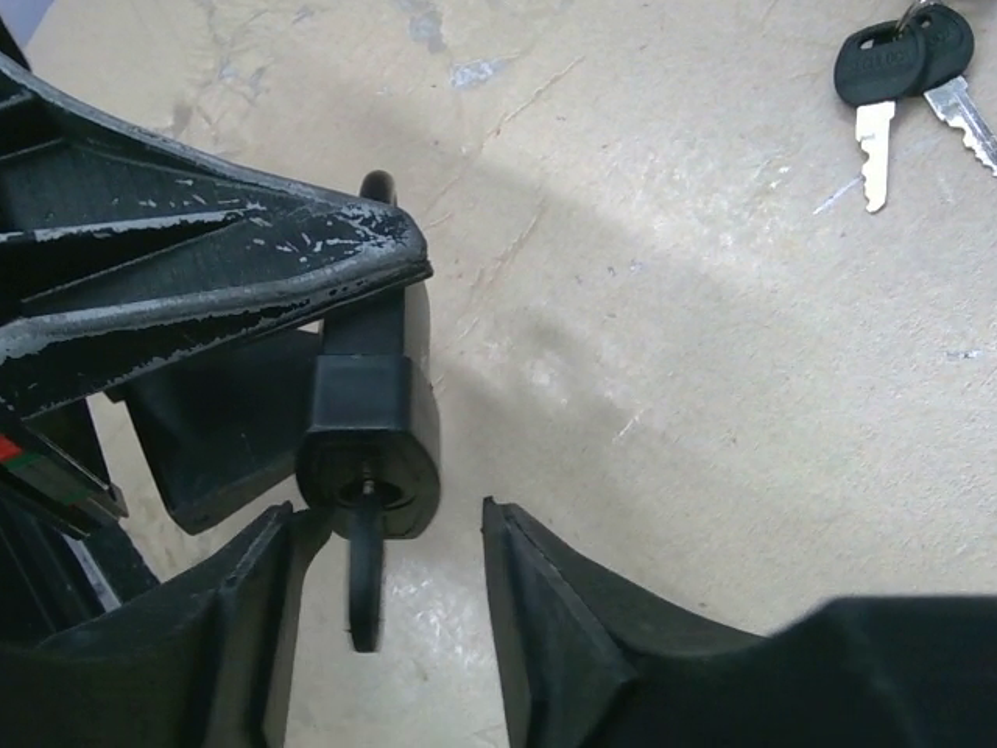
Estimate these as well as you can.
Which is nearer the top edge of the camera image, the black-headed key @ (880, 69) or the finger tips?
The black-headed key @ (880, 69) is closer to the top edge than the finger tips.
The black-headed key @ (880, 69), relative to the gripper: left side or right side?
Right for the black-headed key @ (880, 69).
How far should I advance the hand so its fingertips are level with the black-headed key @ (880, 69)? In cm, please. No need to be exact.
Around 11 cm forward.
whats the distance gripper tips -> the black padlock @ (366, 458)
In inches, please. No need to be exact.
1 in away.
